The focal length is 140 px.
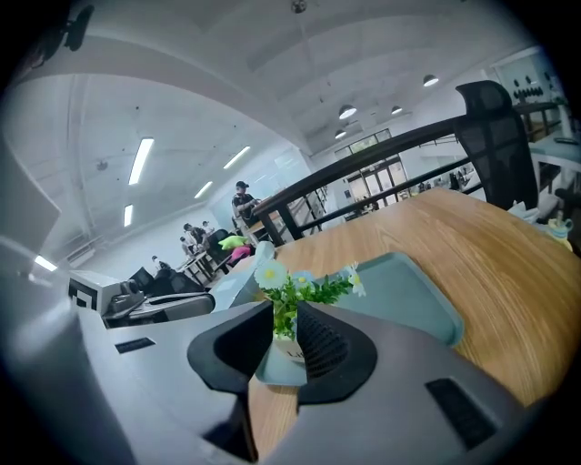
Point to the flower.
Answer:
(288,295)

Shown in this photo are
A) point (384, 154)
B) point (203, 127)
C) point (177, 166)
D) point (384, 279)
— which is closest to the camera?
point (384, 279)

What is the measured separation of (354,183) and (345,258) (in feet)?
24.514

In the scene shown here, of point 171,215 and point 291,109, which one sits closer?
point 291,109

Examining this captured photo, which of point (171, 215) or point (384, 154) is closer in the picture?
point (384, 154)

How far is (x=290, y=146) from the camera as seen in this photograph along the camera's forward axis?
442.1cm

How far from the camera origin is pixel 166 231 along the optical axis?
4483 mm

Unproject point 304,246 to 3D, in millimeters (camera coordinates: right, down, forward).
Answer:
(62, 62, 622)

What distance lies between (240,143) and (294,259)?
5.414 meters

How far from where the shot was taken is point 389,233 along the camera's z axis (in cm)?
37.7

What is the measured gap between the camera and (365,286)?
26.5 cm

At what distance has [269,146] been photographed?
180.64 inches

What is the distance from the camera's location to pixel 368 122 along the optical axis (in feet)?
14.558

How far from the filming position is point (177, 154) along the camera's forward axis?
2.920m

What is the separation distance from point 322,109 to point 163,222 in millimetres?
7543

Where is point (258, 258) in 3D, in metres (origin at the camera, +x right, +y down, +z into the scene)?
(-0.157, 0.130, 0.663)

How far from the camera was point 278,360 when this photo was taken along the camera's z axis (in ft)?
0.634

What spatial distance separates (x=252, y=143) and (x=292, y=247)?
17.699ft
